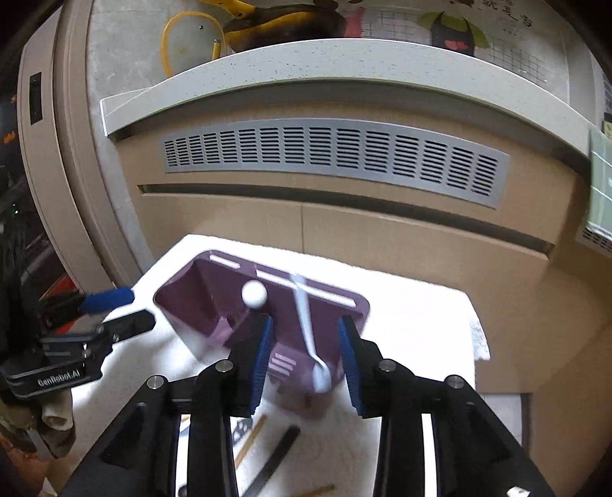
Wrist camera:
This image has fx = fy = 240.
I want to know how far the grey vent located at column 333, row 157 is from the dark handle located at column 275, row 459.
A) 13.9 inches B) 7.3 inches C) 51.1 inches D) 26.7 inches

A

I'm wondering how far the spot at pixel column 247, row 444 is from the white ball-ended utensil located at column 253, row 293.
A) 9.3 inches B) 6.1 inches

B

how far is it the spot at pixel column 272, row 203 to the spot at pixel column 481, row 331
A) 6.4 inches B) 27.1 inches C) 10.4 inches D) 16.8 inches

D

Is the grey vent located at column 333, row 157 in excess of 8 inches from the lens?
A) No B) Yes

B

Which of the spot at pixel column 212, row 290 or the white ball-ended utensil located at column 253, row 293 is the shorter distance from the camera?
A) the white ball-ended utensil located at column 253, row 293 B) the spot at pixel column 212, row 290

A

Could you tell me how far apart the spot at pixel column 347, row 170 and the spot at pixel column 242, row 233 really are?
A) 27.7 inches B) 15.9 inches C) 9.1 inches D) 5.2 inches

C

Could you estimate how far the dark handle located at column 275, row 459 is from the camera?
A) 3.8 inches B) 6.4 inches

B

